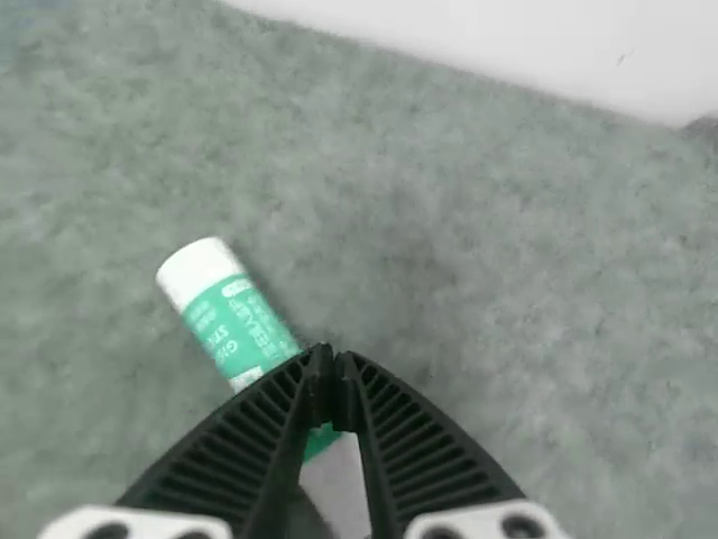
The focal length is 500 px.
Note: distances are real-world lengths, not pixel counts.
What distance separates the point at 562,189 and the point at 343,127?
0.10 m

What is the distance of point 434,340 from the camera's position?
0.544ft

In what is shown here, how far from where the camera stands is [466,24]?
8.73 inches

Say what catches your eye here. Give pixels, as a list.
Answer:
- glue stick (226, 308)

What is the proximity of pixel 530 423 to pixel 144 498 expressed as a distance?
12.4 cm

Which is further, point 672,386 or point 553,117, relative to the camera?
point 553,117

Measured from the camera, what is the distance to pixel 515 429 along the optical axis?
0.533 ft

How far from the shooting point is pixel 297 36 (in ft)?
0.67

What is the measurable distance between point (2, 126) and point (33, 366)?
0.07 m

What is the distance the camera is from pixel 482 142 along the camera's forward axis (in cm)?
21.4

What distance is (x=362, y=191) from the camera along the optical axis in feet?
0.59

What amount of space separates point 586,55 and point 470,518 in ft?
0.77

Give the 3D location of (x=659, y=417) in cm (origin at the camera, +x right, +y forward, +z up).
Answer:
(10.4, 18.4, -5.3)

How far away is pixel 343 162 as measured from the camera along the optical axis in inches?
7.25

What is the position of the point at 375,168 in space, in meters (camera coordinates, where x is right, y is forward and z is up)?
(0.002, 0.188, 0.038)

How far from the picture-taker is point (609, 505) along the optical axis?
0.527 ft

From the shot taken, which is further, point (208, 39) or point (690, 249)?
point (690, 249)

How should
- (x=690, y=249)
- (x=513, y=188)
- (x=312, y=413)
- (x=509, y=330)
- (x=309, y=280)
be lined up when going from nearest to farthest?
(x=312, y=413) < (x=309, y=280) < (x=509, y=330) < (x=513, y=188) < (x=690, y=249)
